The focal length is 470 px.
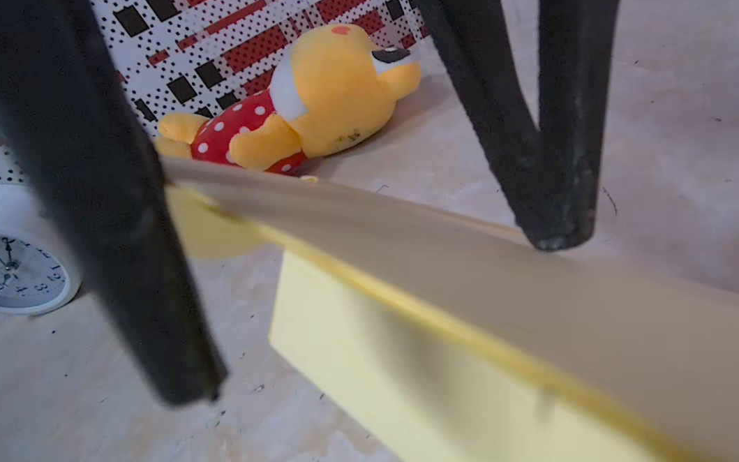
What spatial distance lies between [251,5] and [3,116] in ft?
1.855

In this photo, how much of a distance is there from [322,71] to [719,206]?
0.273 meters

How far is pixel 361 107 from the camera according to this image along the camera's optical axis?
1.208 ft

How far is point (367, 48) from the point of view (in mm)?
370

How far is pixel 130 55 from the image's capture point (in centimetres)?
54.4

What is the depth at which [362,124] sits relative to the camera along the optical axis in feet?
1.246

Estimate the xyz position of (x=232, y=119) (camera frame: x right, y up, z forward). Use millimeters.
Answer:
(-95, 78, 393)

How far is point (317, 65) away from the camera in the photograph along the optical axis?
358 mm

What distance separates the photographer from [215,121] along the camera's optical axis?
0.401m

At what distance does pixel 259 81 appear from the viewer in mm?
591

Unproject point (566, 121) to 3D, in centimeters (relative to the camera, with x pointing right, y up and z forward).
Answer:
(3.2, 1.7, 7.2)

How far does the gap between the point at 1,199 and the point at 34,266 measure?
48 mm

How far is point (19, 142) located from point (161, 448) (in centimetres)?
23.4

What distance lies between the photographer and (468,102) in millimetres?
99

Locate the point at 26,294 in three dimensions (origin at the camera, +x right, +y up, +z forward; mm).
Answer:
(-245, -46, 434)

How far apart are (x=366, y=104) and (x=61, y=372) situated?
0.827 ft

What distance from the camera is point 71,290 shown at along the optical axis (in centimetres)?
42.7

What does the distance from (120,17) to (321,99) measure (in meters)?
0.279
